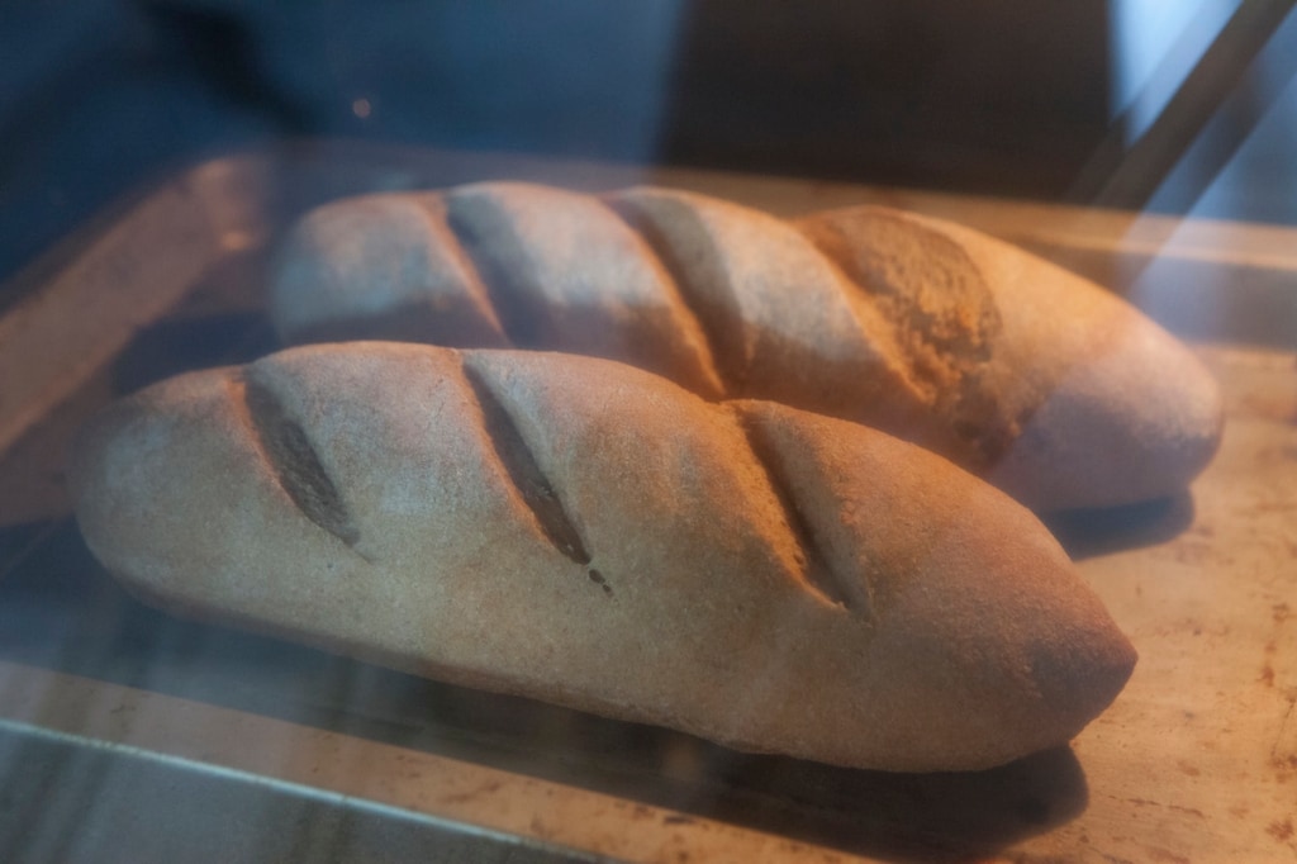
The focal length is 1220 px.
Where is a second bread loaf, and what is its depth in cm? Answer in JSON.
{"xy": [782, 319], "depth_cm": 34.9}
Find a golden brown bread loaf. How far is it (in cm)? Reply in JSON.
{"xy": [607, 552], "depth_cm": 27.7}
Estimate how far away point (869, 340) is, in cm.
34.3
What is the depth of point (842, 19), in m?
0.431
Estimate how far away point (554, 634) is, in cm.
28.0
